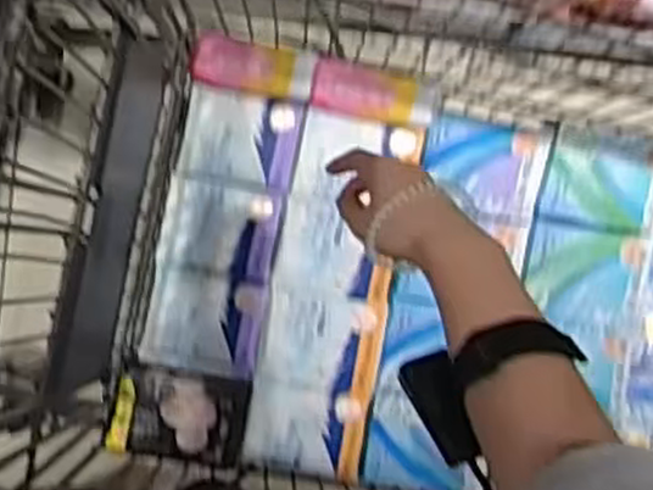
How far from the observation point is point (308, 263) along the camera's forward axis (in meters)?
0.95

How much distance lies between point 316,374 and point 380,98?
27.8 centimetres

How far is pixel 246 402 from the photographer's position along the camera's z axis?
932mm

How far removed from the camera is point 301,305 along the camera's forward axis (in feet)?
3.10

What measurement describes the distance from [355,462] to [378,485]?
0.03 meters

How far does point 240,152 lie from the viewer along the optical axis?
94.2 cm

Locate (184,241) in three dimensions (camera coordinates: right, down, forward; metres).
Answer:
(-0.149, -0.003, 0.939)

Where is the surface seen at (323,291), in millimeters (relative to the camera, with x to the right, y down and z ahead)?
(-9, 48, 946)

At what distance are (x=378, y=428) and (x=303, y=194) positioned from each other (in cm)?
24.6

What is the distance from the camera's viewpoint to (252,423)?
93.2cm

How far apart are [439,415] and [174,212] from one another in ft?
1.44

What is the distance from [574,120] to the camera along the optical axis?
37.88 inches

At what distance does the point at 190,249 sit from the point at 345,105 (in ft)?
0.68

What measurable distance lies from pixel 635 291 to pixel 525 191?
14.3 cm

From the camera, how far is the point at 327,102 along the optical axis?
93.1 centimetres

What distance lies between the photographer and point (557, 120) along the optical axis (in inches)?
39.25

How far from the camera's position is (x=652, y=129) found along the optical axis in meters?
0.98

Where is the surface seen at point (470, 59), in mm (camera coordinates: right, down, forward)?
(128, -176, 939)
